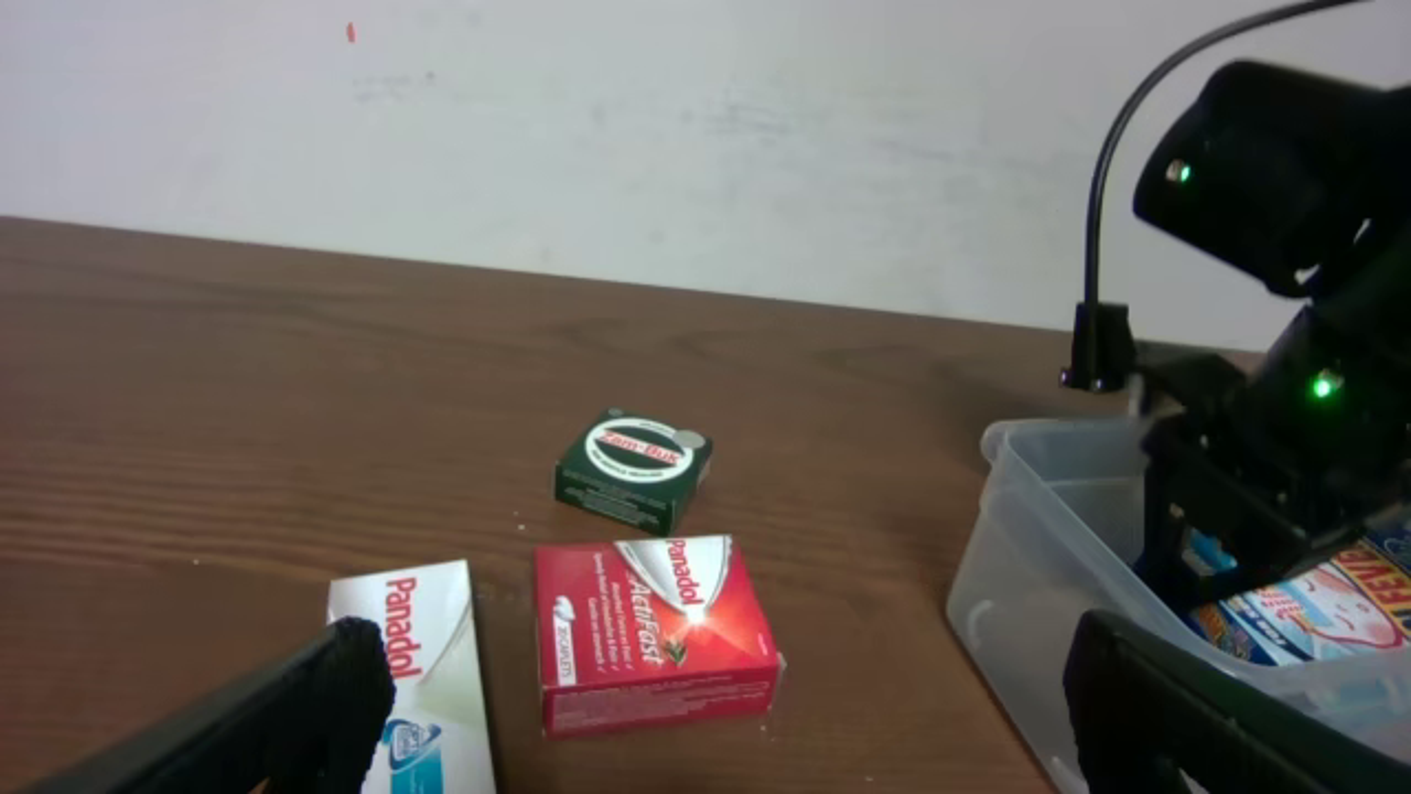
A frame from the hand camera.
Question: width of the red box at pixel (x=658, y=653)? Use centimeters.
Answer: 8.6 cm

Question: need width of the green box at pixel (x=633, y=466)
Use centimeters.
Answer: 6.8 cm

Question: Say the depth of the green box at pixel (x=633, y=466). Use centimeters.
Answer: 36.0 cm

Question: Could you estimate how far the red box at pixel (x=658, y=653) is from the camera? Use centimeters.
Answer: 26.1 cm

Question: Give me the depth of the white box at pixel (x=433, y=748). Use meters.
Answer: 0.221 m

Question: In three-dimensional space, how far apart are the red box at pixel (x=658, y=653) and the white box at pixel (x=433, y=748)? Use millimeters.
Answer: 80 mm

